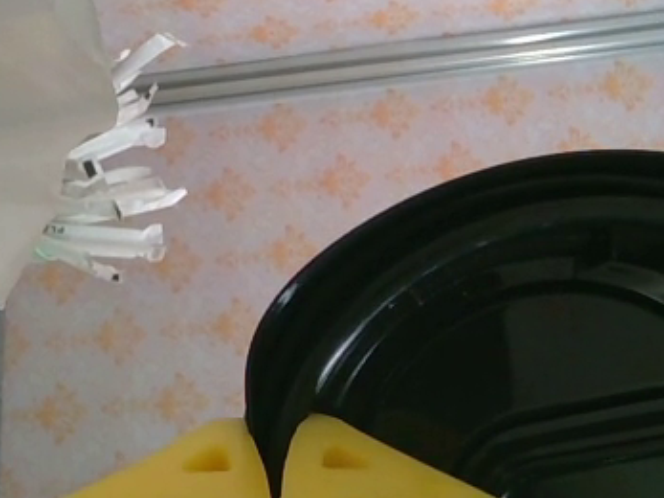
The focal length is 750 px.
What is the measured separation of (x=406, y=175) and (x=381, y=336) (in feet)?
2.320

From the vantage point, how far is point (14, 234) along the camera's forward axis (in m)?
0.158

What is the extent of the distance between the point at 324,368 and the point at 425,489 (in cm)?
2.2

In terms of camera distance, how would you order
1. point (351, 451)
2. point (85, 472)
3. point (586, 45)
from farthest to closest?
point (586, 45) > point (85, 472) > point (351, 451)

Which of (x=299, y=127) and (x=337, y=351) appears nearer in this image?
(x=337, y=351)

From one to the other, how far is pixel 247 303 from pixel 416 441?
26.32 inches

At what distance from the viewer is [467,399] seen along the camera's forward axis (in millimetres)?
111

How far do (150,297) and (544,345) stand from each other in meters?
0.703

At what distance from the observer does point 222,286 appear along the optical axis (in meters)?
0.778

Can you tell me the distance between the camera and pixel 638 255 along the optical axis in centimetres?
10.4

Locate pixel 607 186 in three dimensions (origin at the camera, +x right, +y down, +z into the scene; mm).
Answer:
(34, -8, 96)

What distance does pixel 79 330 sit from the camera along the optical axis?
771 mm

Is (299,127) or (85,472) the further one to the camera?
(299,127)

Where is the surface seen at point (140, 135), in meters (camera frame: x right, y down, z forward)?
(-0.128, -0.076, 0.492)

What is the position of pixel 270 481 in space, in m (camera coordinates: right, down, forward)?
(-0.006, 0.024, 0.079)

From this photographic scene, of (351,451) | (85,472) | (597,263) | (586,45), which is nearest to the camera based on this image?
(351,451)

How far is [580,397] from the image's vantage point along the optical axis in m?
0.112

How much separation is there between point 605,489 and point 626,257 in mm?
34

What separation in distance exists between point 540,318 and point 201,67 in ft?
2.451

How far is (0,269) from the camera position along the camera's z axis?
0.478 ft

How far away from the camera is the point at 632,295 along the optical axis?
0.110 m

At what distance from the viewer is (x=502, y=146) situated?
0.804 metres

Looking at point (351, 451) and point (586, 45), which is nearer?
point (351, 451)
